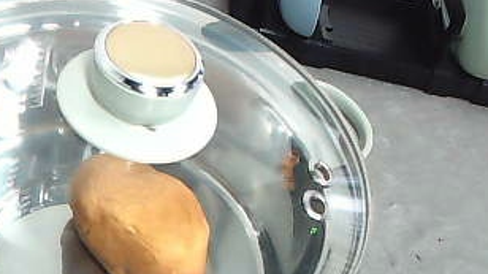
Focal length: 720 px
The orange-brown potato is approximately 8.6cm in width.
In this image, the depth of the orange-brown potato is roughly 36.3cm.
